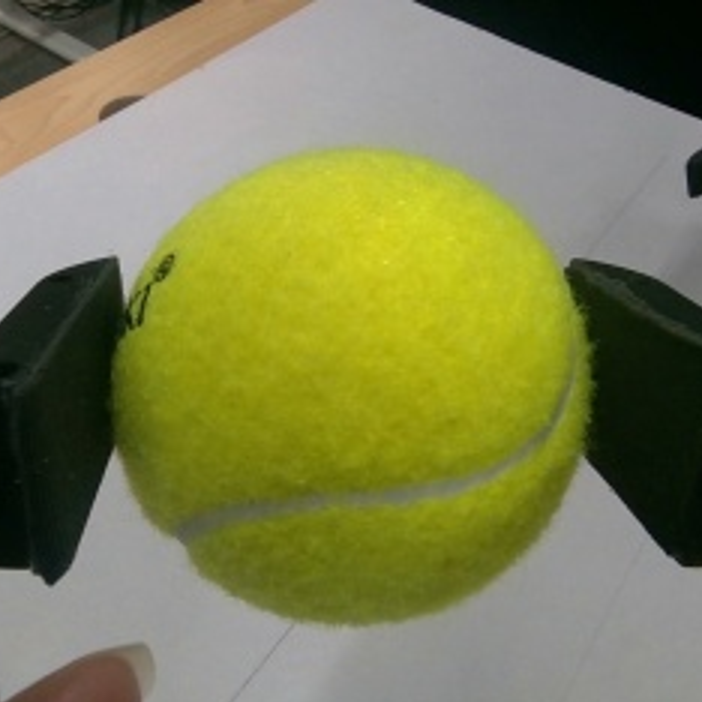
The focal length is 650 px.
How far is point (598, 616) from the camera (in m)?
0.254
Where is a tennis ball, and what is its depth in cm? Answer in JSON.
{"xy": [346, 385], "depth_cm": 7.9}
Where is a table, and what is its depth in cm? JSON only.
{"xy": [565, 91], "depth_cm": 48.4}
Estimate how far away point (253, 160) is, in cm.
41.0
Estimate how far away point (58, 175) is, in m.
0.393
